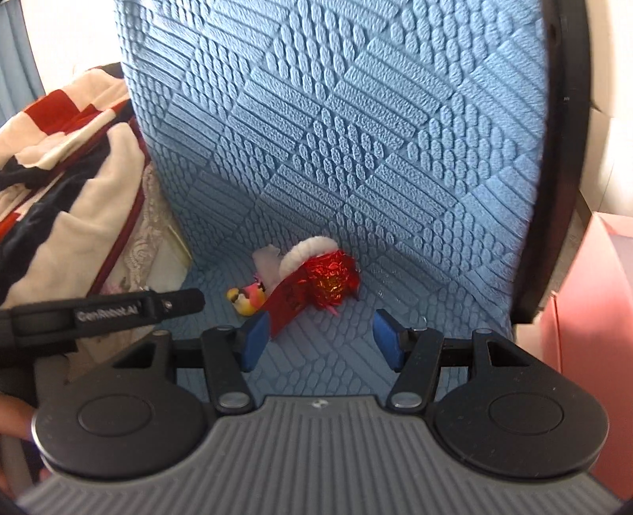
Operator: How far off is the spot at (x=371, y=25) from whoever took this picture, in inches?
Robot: 5.5 in.
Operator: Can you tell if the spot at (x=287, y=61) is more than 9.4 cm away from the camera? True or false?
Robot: True.
